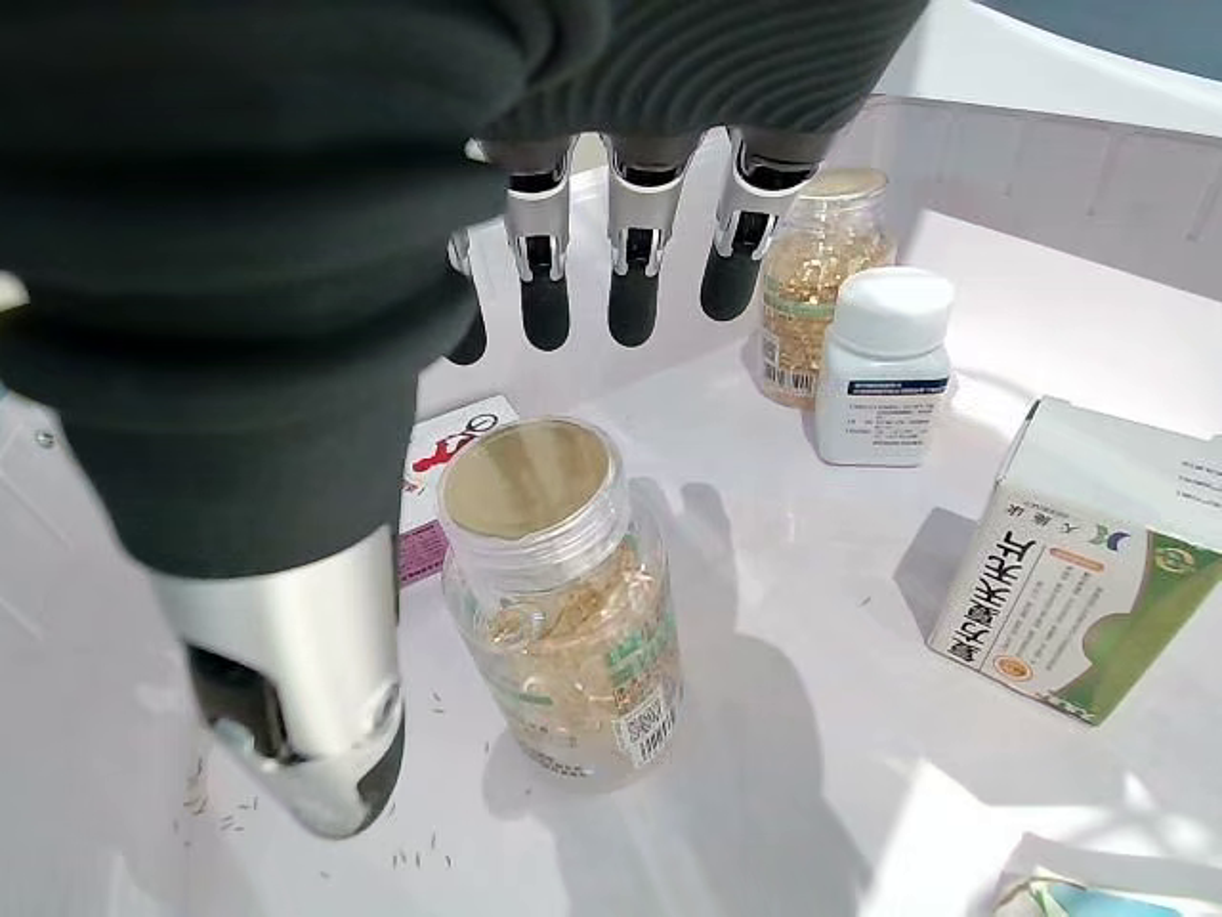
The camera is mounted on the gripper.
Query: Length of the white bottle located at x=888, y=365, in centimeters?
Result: I'd guess 7.8 cm.
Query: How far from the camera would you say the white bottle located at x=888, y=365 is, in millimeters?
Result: I'd estimate 217 mm.
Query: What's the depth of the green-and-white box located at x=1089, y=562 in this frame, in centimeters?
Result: Around 13.6 cm.
